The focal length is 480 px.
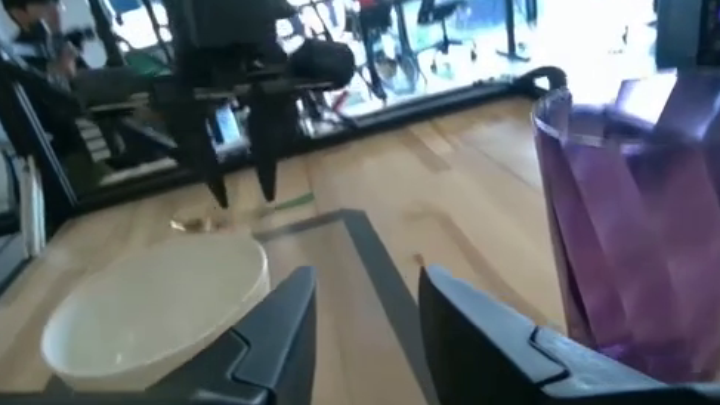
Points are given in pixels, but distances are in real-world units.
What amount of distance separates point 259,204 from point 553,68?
480mm

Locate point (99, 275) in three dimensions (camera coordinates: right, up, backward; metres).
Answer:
(-0.194, -0.054, -0.345)

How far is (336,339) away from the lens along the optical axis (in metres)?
0.34

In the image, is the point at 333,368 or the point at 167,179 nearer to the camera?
the point at 333,368

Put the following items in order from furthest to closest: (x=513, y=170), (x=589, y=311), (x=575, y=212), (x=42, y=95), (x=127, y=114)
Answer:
(x=42, y=95) > (x=513, y=170) > (x=127, y=114) > (x=589, y=311) > (x=575, y=212)

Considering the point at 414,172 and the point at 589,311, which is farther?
the point at 414,172

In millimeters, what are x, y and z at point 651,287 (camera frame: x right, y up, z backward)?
(112, -33, -191)

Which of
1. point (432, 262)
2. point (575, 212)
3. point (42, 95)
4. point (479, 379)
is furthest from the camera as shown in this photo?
point (42, 95)

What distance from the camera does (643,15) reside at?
380.3 cm

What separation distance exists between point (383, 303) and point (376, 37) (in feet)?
13.24

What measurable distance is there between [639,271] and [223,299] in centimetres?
27.1

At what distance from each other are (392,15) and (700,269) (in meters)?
4.20

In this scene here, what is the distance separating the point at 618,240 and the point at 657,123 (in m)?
0.07

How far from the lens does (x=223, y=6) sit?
0.883 feet

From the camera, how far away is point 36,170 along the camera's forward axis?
2.158ft

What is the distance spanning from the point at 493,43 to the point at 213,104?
4.38m

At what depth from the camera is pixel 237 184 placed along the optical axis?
68.1 centimetres

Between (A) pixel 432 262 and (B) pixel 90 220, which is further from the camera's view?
(B) pixel 90 220

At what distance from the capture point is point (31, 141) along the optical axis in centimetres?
65.0

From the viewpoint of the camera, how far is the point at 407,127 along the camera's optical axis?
29.33 inches

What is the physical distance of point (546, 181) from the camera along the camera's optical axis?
0.20m

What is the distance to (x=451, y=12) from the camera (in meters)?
4.16

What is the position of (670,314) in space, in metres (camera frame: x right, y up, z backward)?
(0.122, -0.044, -0.194)
